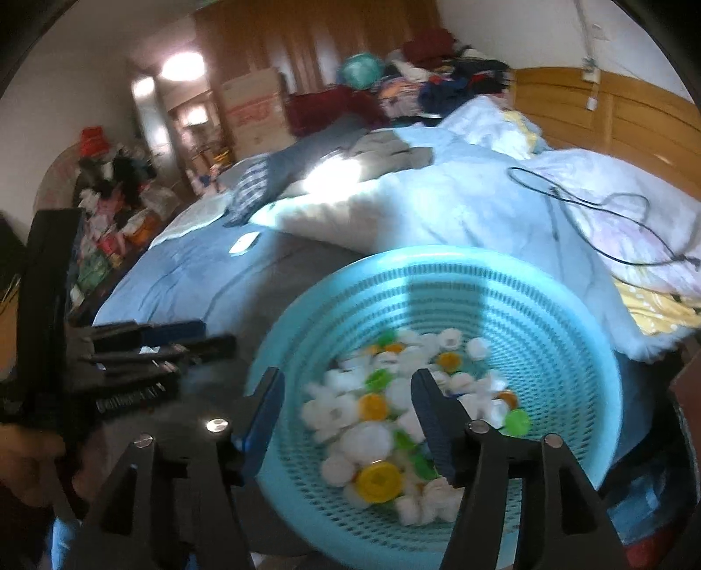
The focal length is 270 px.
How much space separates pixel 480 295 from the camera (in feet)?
1.04

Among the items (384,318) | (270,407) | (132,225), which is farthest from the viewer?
(132,225)

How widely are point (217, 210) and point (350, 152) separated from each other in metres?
0.61

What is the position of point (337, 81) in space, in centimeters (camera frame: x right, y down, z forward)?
(-5.0, -152.1, 138.8)

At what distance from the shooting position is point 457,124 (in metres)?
1.00

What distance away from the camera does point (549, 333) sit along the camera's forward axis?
0.791 ft

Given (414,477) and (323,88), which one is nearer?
(414,477)

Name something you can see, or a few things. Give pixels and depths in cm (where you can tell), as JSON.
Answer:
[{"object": "turquoise perforated basket", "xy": [570, 333], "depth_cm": 20.7}, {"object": "white phone", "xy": [244, 244], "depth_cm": 69.4}, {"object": "wooden headboard", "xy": [614, 114]}, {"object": "black cable", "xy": [614, 211]}]

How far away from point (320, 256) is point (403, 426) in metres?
0.44

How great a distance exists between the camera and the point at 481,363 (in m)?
0.30

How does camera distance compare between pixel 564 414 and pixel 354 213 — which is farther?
pixel 354 213

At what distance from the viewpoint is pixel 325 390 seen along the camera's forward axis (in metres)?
0.27

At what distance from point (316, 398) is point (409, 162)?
2.559 feet

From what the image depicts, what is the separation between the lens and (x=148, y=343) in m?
0.17

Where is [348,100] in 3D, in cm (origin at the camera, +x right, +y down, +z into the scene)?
(2.0, -123.0, 130.3)

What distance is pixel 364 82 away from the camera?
4.281 ft

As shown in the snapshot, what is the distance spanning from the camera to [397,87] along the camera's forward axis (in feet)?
4.11

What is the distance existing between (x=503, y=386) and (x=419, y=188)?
45.7 cm
